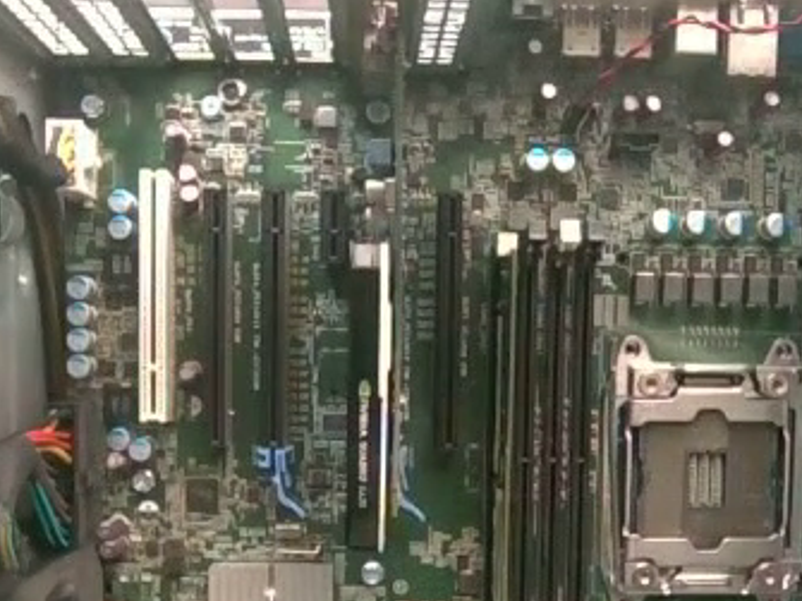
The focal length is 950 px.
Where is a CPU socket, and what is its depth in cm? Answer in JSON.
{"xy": [712, 453], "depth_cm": 34.2}
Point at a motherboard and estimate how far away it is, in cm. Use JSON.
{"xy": [525, 393], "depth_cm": 33.8}
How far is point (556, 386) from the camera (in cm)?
33.7
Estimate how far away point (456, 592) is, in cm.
34.4
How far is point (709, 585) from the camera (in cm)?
34.2
